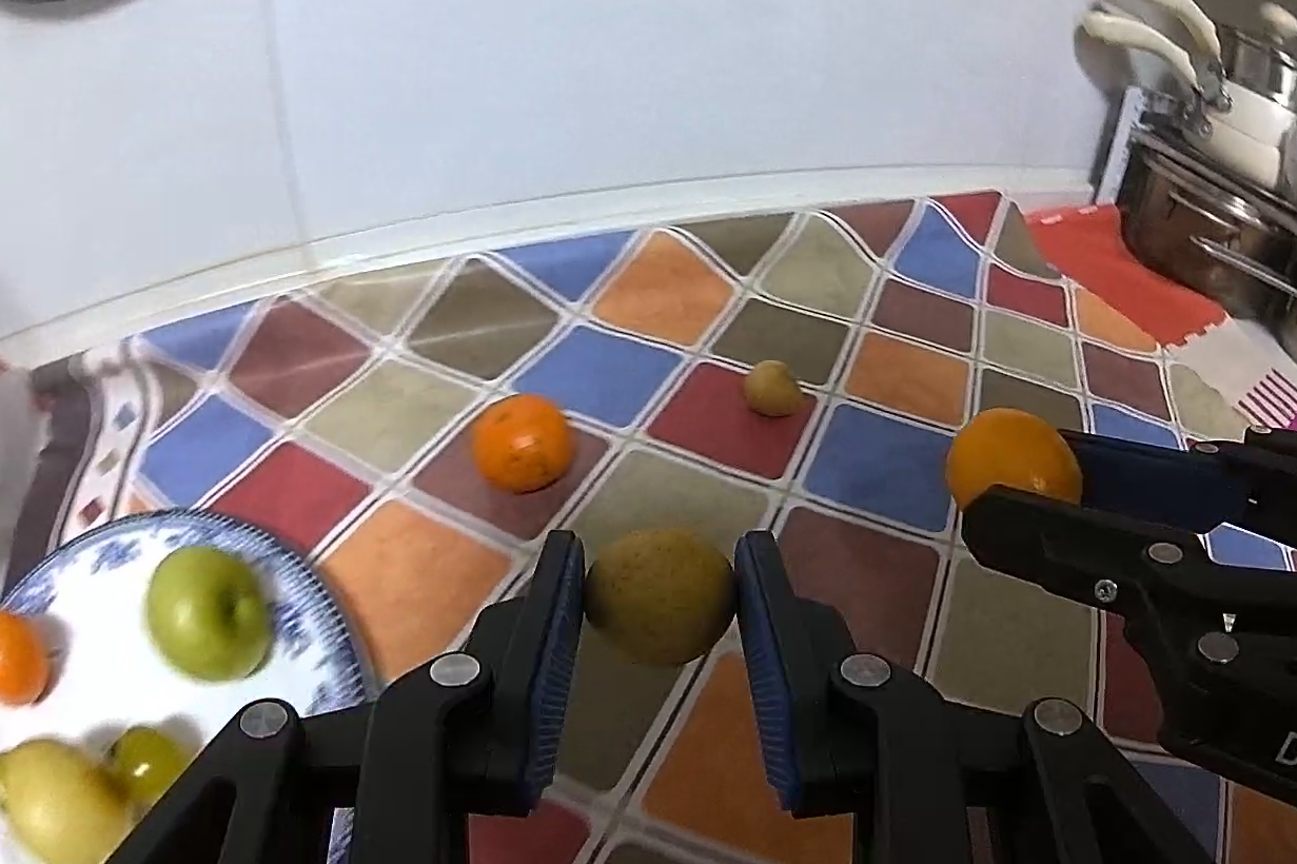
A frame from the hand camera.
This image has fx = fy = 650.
Which way across the photo must the brownish pear be dragged so that it reaches the green apple? Answer right or left.
left
As the frame is displayed, does the brownish pear sit down or up from the little brown fruit seen at (x=772, y=389)?
down
Would a finger opening of 60 mm be too small for the loose orange seen at (x=522, y=442)? Write 1 for yes and 0 for no.
0
In image coordinates, must the loose orange seen at (x=522, y=442) move up or down to reach the green apple?
down
The brownish pear is the target. Does the little brown fruit seen at (x=772, y=389) need to go farther from the camera or closer to it to reach it? Answer with one word.
closer
Does the plate seen at (x=319, y=608) have to shift right or left so it's in the horizontal middle of the photo?
right
If the little brown fruit seen at (x=772, y=389) were picked up and set down at the green apple, which way would it have moved across the image: left or right?
left
